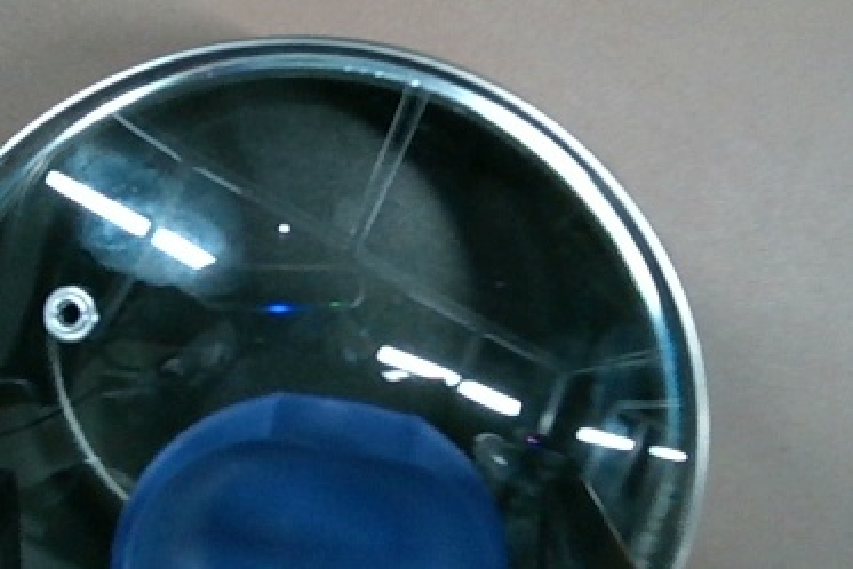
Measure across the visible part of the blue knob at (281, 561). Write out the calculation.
True size ≈ 5.9 cm
Edges: (113, 559), (506, 566)
Apparent size = √((506 - 113)² + (566 - 559)²) = 393 px
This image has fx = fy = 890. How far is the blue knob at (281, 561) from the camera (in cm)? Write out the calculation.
Depth = focal length · true size / apparent size = 890 · 5.9 / 393 = 13.4 cm
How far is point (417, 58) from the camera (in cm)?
17.1
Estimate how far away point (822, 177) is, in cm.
27.0
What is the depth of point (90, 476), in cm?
21.0
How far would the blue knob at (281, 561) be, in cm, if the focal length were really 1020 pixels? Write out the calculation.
Depth = focal length · true size / apparent size = 1020 · 5.9 / 393 = 15.3 cm
